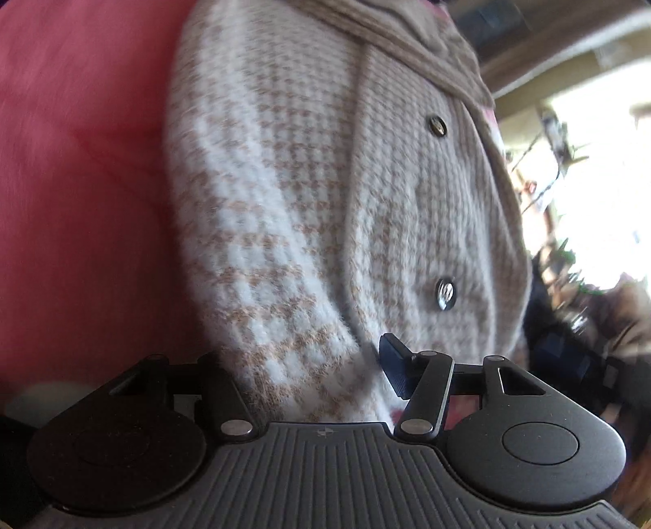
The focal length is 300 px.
Query: 40mm — is the point at x=507, y=405 closer than that to the camera? True or false?
Result: false
Query: Which lies at a shorter distance from the camera: the point at x=112, y=143 or the point at x=279, y=66? Answer in a sentence.
Result: That's the point at x=112, y=143.
Query: Distance of the point at x=394, y=67 from the lens? Answer in a sentence.
Result: I'd say 267mm.
